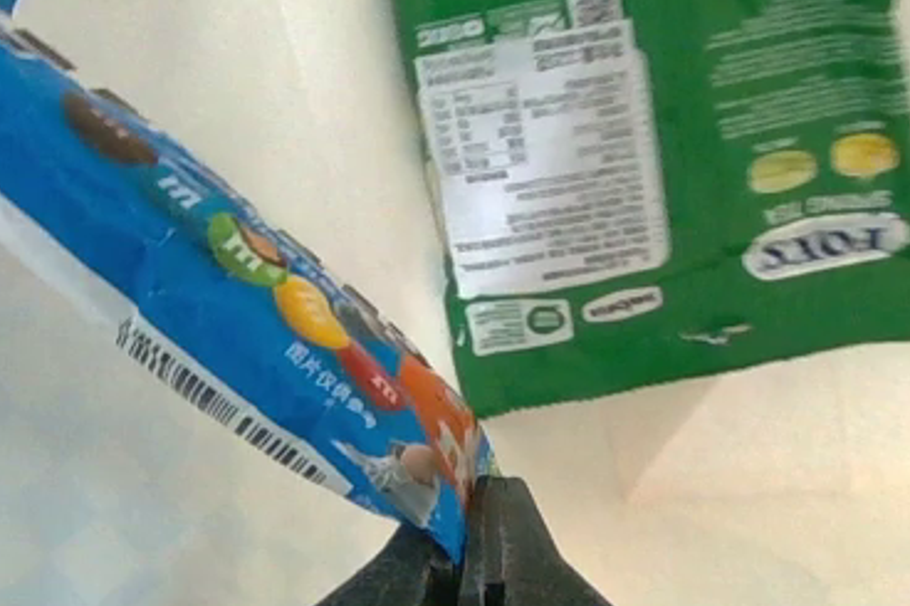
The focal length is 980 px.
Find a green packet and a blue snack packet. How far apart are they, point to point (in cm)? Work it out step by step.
Green packet: pixel (663, 95), depth ≈ 24.2 cm
Blue snack packet: pixel (95, 243), depth ≈ 10.8 cm
Gap across the image ≈ 9.9 cm
Depth gap = 24.2 - 10.8 = 13.4 cm
Straight-line distance = √(gap across the image² + depth gap²) = √(9.9² + 13.4²) = 16.7 cm
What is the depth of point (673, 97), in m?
0.243
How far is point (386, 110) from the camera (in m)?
0.247
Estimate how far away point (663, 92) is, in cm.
24.2
